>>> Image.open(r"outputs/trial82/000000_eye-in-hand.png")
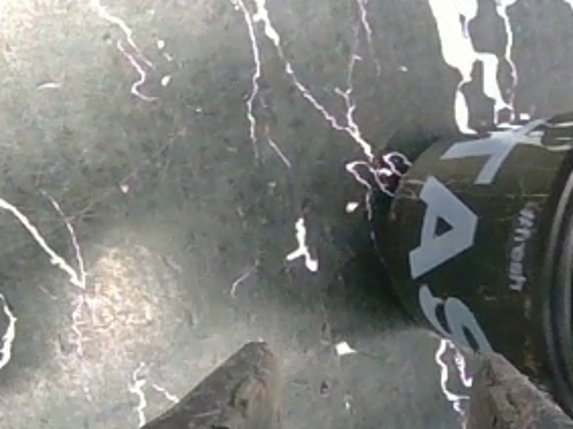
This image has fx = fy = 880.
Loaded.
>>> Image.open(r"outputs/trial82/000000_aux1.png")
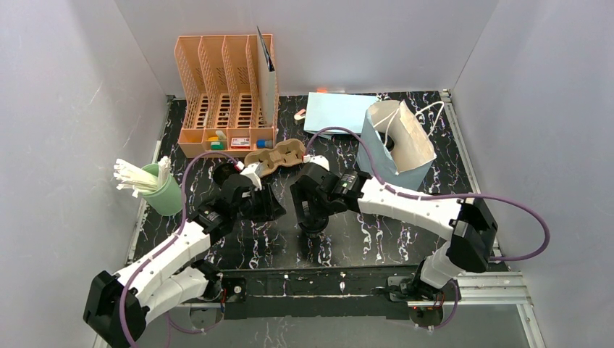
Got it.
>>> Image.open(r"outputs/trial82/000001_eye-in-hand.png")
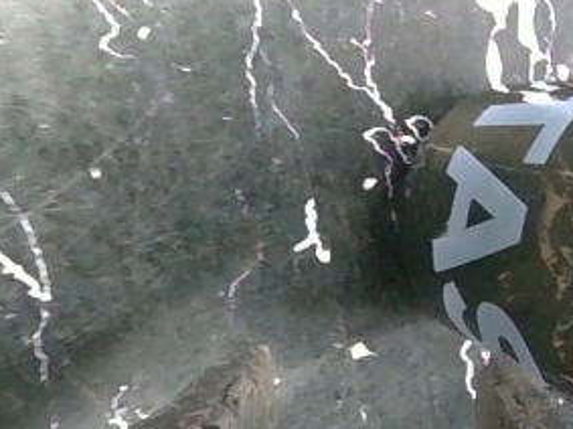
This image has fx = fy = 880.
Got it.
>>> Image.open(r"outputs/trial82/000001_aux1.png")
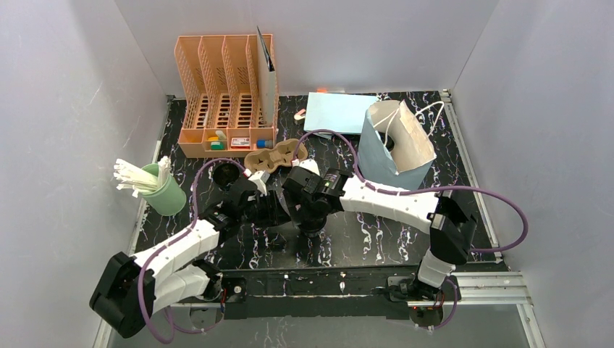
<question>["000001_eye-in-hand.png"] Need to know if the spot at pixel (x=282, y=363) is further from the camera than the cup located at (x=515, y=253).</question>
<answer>Yes</answer>
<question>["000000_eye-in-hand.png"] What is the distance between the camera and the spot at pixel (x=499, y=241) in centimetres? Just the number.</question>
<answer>19.9</answer>
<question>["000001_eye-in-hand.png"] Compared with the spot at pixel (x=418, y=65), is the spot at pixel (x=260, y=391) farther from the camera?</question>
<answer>No</answer>
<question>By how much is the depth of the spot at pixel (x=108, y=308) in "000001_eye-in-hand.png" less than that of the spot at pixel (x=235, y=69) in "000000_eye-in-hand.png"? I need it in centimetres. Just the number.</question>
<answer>5.4</answer>
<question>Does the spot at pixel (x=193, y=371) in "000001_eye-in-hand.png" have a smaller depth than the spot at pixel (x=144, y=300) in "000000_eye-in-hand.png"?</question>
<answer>Yes</answer>
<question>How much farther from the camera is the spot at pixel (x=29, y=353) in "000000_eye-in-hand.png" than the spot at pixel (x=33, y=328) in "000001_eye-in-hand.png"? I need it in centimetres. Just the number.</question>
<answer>4.4</answer>
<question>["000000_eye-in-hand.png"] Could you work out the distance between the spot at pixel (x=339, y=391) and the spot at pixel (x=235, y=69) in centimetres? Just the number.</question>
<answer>10.0</answer>
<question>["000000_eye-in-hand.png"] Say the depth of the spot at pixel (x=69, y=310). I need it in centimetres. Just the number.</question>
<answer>22.6</answer>
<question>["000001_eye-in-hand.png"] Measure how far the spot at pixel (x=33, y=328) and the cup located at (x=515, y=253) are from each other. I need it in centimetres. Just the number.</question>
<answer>9.6</answer>
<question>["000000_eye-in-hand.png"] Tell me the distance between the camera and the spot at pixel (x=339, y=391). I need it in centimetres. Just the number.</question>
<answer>26.5</answer>
